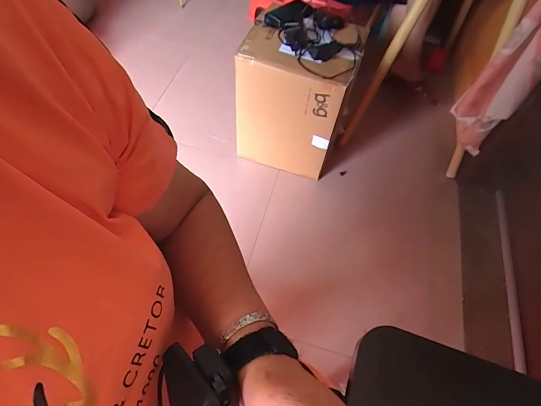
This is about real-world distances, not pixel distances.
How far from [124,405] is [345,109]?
3.636 feet

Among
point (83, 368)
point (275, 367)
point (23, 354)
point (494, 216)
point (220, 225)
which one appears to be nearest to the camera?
point (23, 354)

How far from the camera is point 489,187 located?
1326 millimetres

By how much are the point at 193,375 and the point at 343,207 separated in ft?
3.801

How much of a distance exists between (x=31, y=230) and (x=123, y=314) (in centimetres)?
8.0

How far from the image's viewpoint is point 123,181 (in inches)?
9.45

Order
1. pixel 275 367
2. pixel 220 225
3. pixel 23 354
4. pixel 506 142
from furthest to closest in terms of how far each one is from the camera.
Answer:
pixel 506 142 > pixel 220 225 > pixel 275 367 > pixel 23 354

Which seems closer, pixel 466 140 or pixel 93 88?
pixel 93 88

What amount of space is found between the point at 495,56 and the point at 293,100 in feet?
1.931

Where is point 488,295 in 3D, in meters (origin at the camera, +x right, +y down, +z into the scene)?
(0.719, 0.306, 1.127)

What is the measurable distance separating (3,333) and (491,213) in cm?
155.7

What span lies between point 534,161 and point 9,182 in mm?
1480

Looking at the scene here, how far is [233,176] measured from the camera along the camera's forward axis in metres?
1.377

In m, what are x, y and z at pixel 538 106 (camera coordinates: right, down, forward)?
(0.795, -0.285, 1.014)

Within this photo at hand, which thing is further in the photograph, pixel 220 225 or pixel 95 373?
pixel 220 225

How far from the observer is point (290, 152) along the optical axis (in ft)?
4.045

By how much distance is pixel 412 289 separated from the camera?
42.58 inches

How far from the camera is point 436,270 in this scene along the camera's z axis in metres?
1.066

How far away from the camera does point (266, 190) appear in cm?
133.7

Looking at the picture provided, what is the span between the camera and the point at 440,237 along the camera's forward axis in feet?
3.694

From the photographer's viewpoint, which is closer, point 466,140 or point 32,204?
point 32,204

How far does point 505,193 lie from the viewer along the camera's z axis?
4.340 feet

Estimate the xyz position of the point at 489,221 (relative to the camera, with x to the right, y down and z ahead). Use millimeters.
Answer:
(864, 72, 1348)
